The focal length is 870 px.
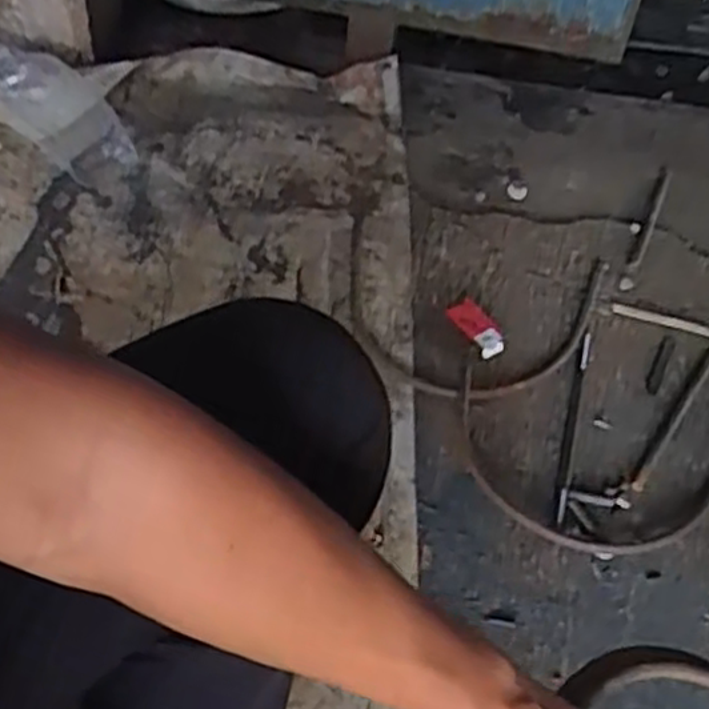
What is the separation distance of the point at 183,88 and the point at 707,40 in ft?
2.633

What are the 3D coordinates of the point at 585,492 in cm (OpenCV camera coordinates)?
(23.1, 14.4, 88.5)

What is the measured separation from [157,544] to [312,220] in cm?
89.4

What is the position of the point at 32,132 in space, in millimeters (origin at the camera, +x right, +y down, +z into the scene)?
(-450, -297, 1266)

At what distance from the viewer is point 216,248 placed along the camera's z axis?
114.2 cm

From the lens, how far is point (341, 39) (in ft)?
4.933

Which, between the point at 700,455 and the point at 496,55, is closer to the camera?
the point at 700,455

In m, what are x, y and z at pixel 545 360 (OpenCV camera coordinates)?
(0.215, 0.015, 1.028)

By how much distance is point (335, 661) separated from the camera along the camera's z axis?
0.351m

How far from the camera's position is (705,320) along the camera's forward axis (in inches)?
42.29

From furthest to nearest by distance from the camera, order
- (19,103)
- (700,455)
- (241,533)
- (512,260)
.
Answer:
(19,103) > (512,260) > (700,455) > (241,533)

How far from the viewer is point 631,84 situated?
4.591ft

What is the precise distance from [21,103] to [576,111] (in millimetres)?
791

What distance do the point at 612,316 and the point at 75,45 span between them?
3.011 feet

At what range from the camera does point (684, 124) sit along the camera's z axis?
1375 mm

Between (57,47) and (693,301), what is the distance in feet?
3.307

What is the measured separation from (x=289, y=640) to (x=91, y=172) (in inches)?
41.07

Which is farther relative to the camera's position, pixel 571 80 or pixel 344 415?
pixel 571 80

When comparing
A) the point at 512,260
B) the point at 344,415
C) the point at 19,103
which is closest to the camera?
the point at 344,415

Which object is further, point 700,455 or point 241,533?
point 700,455

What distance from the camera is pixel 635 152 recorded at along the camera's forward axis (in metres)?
1.311

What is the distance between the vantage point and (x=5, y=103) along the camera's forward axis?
4.215ft

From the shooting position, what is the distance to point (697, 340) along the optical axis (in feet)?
3.459
